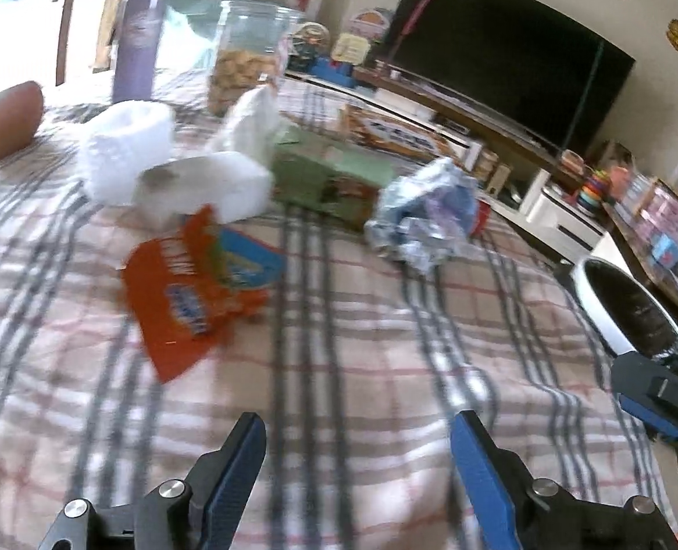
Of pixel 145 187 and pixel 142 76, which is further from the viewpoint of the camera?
pixel 142 76

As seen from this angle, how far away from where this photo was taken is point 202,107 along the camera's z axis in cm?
40.4

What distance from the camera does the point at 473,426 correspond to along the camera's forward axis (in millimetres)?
92

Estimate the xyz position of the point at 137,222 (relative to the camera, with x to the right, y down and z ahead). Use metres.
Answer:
(-0.122, -0.036, 0.193)

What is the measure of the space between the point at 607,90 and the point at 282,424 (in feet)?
6.38

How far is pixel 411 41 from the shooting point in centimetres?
156.0

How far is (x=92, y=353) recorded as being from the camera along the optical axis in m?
0.13

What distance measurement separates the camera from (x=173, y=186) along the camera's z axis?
186mm

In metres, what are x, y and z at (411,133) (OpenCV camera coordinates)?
(0.094, -0.192, 0.447)

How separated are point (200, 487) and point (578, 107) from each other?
6.266 feet

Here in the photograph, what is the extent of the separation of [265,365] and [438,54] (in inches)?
74.97

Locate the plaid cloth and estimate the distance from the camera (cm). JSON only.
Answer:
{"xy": [353, 393], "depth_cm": 15.5}

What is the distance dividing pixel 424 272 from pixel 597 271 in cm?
27.1

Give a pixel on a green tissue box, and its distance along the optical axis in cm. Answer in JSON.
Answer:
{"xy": [318, 172], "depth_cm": 23.3}

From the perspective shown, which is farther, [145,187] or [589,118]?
[589,118]

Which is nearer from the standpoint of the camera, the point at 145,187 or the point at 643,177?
the point at 145,187

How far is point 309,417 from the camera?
0.463ft

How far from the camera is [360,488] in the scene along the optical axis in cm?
12.1

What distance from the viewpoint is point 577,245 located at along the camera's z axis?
1.46 metres
